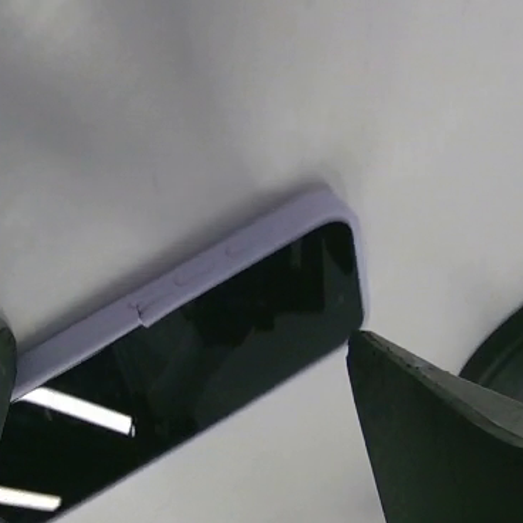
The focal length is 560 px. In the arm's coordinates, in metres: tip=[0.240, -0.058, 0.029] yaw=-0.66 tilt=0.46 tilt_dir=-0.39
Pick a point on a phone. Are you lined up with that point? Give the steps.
Phone: pixel (128, 384)
Going straight down, the gripper lands at: (166, 316)
Error right in the image ~ -0.013 m
Error up in the image ~ -0.025 m
Image right, in the arm's axes = (cos(yaw), sin(yaw)) = (cos(-0.66), sin(-0.66)) = (0.790, -0.613)
Image up, in the arm's axes = (-sin(yaw), cos(yaw)) = (0.613, 0.790)
Move = error right * image right + error up * image up = -0.013 * (0.790, -0.613) + (-0.025) * (0.613, 0.790) = (-0.026, -0.012) m
New position = tip + move = (0.240, -0.058) + (-0.026, -0.012) = (0.214, -0.070) m
Length of the move = sqrt((-0.026)**2 + (-0.012)**2) = 0.029 m
Lined up (within 0.02 m)? 0.029 >= 0.02, so no
